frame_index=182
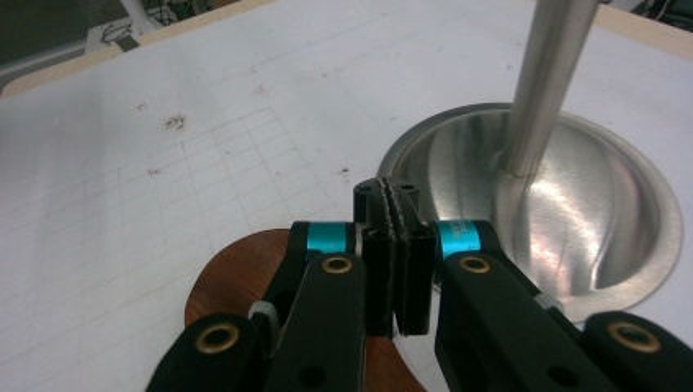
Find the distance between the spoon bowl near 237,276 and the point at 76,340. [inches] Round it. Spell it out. three inches
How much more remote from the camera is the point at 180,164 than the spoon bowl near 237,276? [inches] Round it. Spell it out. three inches
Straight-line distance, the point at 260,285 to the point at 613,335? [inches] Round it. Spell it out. six inches
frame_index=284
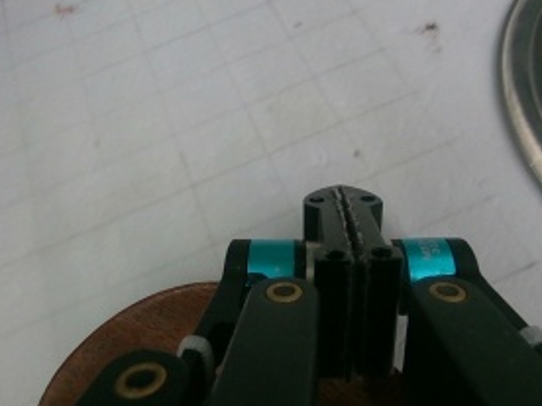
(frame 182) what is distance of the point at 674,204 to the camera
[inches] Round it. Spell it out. seven inches
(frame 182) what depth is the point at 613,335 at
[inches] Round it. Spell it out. two inches
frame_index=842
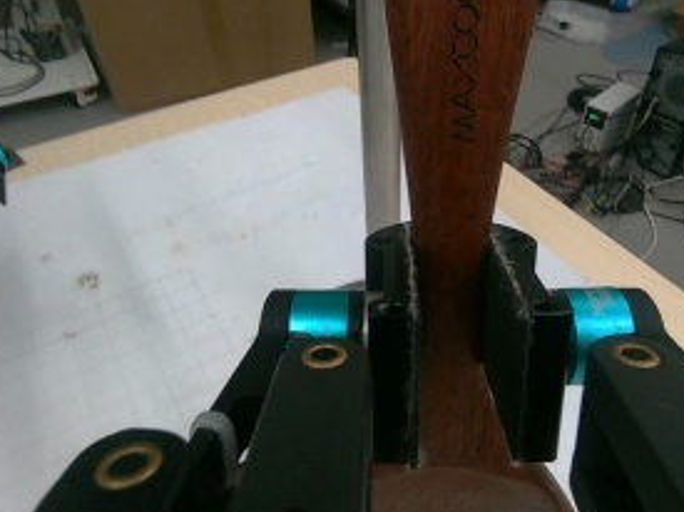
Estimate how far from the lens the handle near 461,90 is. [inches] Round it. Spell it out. three inches
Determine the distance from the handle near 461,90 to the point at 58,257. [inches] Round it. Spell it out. nineteen inches
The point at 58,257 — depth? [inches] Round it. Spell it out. nineteen inches
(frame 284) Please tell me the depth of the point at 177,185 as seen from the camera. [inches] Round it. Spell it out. five inches
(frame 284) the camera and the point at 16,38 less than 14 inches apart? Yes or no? yes
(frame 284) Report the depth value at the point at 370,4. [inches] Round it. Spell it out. six inches
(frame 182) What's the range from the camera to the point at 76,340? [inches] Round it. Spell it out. seven inches
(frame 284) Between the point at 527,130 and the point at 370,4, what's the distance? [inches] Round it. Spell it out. three inches
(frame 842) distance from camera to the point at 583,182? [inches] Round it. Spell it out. sixty inches
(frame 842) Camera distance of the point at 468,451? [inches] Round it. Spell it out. four inches
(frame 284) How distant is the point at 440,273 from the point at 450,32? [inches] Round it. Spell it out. four inches
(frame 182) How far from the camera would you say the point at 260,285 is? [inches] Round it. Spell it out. seven inches
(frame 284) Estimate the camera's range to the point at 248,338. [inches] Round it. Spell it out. two inches
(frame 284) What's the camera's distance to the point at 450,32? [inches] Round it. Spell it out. five inches
